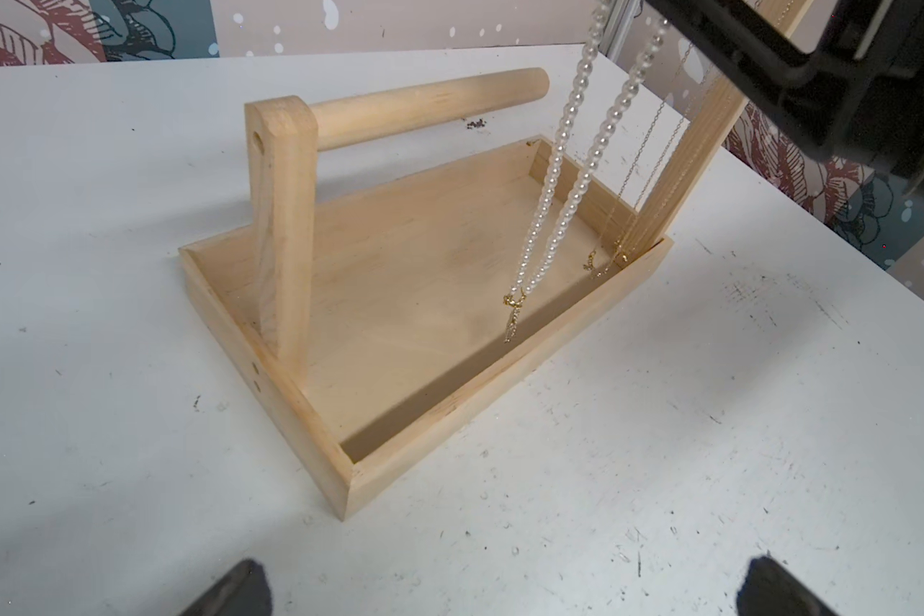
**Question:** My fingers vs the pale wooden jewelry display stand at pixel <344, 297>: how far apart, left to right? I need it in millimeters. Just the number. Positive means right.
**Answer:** -98

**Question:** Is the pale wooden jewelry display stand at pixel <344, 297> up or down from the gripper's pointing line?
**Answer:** down

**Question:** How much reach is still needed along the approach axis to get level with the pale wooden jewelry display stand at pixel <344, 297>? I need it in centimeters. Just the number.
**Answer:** 20.9

